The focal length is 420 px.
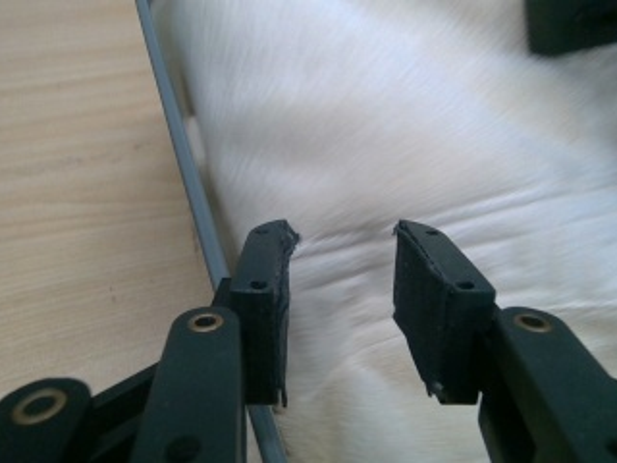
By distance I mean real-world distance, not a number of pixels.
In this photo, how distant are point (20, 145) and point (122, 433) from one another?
0.803 ft

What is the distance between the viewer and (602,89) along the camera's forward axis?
0.185m

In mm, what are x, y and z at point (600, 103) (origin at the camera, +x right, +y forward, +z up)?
(129, 186, 57)

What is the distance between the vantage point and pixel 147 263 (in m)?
0.207

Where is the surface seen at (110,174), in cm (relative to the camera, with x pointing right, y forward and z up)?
(-11.3, 23.5, 3.2)

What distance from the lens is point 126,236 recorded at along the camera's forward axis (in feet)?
0.703

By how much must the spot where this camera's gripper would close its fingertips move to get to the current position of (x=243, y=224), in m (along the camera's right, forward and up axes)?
(-0.035, 0.065, 0.010)

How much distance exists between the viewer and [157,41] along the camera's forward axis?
0.540 feet

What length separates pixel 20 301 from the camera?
190mm

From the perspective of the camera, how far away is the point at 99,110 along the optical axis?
0.861 ft

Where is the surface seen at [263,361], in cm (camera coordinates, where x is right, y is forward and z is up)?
(-0.8, 7.7, -2.4)

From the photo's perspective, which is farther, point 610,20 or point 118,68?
point 118,68

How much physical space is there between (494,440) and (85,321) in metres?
0.178

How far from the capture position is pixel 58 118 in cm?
25.6

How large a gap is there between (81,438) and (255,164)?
139mm

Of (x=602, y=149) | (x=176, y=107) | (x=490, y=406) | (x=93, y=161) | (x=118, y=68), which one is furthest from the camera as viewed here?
(x=118, y=68)

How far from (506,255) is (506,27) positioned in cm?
10.2

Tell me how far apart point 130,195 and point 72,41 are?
15.8 centimetres

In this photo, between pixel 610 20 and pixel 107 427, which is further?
pixel 610 20

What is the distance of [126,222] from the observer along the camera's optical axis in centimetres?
21.9

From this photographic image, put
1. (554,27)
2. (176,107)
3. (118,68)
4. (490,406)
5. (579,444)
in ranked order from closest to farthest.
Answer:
1. (579,444)
2. (490,406)
3. (176,107)
4. (554,27)
5. (118,68)

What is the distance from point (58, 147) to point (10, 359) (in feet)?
0.413

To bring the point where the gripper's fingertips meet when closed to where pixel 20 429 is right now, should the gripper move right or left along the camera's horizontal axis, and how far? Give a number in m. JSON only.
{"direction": "left", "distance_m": 0.043}

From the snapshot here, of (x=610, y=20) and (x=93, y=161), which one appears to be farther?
(x=93, y=161)

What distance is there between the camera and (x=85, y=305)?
192 mm

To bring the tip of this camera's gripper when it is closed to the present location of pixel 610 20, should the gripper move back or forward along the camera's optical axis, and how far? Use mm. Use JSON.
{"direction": "forward", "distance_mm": 35}

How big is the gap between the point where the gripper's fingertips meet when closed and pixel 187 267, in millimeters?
116
